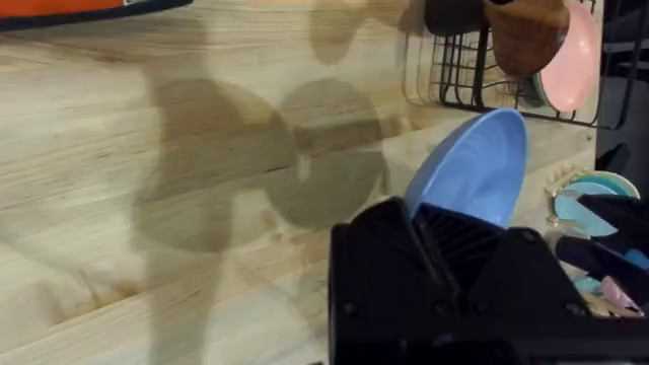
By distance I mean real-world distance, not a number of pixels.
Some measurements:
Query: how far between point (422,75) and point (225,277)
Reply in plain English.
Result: The segment joining point (422,75) and point (225,277) has a length of 381mm.
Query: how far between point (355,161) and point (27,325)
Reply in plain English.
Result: The segment joining point (355,161) and point (27,325) has a length of 388mm.
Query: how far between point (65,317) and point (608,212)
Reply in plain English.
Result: The segment joining point (65,317) and point (608,212) has a length of 614mm.
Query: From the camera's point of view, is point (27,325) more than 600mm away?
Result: No.
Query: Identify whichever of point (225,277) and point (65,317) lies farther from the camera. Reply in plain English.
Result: Of the two, point (225,277) and point (65,317), the farther is point (225,277).
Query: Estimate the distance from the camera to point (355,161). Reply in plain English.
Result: The estimated depth of point (355,161) from the camera is 494mm.
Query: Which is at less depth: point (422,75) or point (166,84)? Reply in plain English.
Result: Of point (422,75) and point (166,84), the lower depth value goes to point (166,84).
